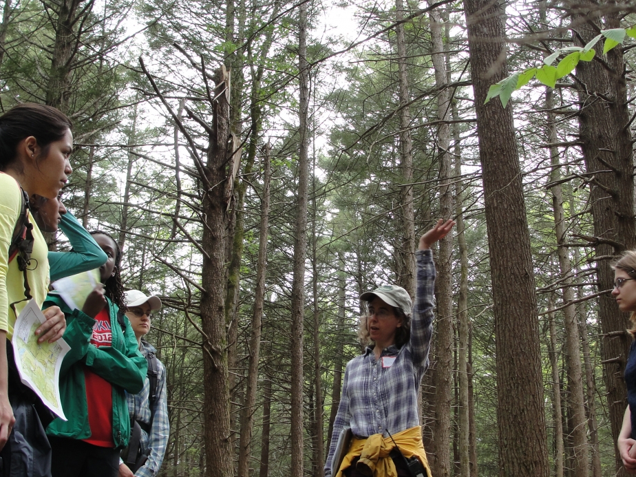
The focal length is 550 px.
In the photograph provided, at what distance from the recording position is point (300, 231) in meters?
12.3

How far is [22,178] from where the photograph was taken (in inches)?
87.3

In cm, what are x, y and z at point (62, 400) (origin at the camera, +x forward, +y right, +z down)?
(277, -128, 81)

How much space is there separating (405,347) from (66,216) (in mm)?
2094

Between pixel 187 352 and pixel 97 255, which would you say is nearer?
pixel 97 255

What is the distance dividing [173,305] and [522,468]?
3306 mm

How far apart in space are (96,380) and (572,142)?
478 centimetres

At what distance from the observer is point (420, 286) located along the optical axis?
3.29 m

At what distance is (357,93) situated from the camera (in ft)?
56.6

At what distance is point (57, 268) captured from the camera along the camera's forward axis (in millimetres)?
2727

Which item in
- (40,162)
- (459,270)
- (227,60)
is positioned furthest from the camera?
(459,270)

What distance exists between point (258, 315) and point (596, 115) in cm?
792

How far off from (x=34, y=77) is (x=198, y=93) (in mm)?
4917

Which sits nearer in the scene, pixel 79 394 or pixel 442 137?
pixel 79 394

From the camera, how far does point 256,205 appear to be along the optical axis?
13.3 metres

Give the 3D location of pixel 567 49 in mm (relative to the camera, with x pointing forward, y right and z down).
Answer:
(1946, 875, -664)

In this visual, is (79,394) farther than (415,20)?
No

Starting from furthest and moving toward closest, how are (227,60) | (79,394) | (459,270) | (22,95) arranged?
(459,270), (22,95), (227,60), (79,394)

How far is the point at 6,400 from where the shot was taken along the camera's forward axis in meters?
1.76

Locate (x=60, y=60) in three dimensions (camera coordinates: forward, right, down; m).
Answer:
(6.99, -3.26, -2.26)

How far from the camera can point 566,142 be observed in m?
5.14

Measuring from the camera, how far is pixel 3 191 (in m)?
1.96

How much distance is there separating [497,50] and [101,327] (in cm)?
364
